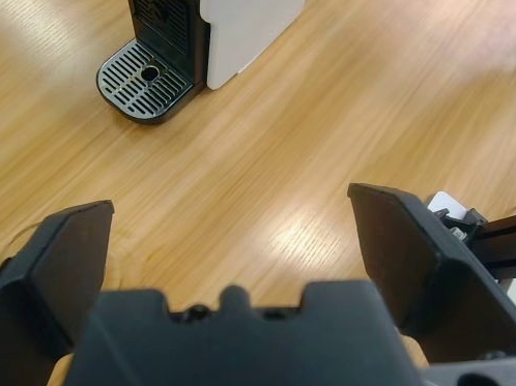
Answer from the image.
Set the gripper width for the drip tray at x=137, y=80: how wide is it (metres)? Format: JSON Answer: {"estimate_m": 0.082}
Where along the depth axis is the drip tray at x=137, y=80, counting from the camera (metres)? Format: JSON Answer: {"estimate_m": 0.320}
